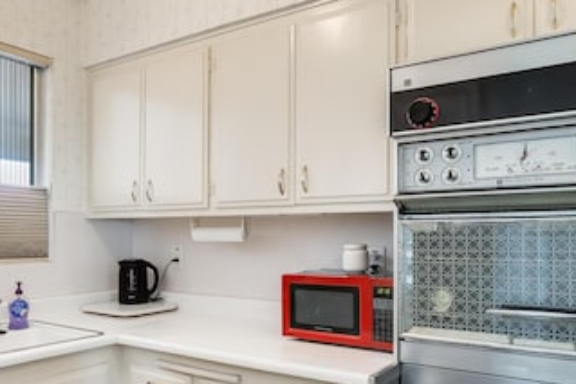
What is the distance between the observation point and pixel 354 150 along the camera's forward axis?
204 cm

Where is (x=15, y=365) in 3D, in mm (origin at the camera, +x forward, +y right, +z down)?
(1771, -972, 617)

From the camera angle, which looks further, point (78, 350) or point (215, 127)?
point (215, 127)

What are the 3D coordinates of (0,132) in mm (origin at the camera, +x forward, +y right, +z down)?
(2646, -1475, -301)

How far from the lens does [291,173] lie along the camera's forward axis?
219cm

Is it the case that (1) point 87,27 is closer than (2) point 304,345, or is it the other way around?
(2) point 304,345

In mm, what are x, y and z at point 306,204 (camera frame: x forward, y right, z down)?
(2145, 67, 57)

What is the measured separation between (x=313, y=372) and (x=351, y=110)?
3.23 feet

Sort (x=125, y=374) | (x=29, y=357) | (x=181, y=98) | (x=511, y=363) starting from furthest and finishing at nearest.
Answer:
(x=181, y=98) > (x=125, y=374) > (x=29, y=357) > (x=511, y=363)

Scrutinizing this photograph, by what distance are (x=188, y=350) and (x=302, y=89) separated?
1.12 metres

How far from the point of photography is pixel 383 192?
1971mm

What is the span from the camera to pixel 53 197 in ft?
9.08

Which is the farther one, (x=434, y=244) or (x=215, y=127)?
(x=215, y=127)

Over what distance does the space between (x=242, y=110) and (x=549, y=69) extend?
124 cm

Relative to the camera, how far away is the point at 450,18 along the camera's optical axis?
1.90 meters

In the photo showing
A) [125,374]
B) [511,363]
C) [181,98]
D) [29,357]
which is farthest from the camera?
[181,98]

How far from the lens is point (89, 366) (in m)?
2.04

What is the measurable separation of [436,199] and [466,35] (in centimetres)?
60

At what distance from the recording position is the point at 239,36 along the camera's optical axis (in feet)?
7.86

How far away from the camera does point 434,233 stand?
1680 millimetres

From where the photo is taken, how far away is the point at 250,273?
2.68 metres

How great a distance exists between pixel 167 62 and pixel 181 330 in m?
1.31

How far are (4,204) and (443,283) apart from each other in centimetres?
213
